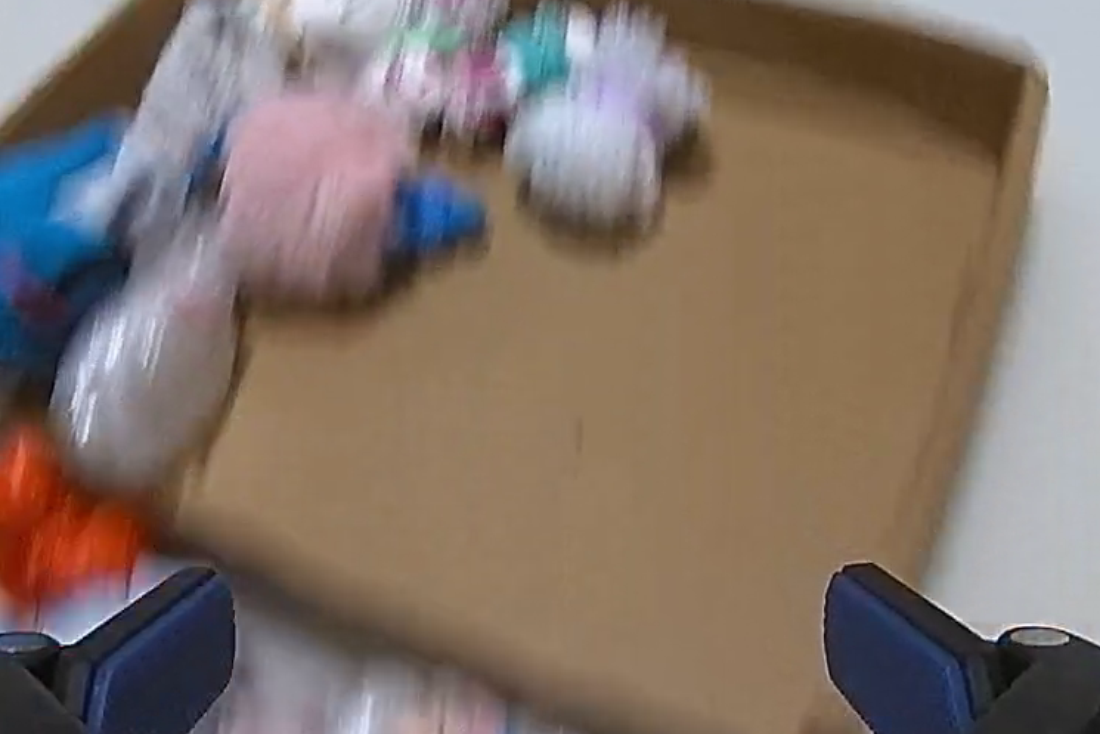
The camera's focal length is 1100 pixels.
Going sideways from the right border of the picture to the blue plush located at (22, 254), would the path cross the pink plush located at (310, 195)'s horizontal position?
1) no 2) yes
2
If the frame were rotated by two half-turns, where would the blue plush located at (22, 254) sit relative to the pink plush located at (310, 195), left or right?
1) left 2) right
1
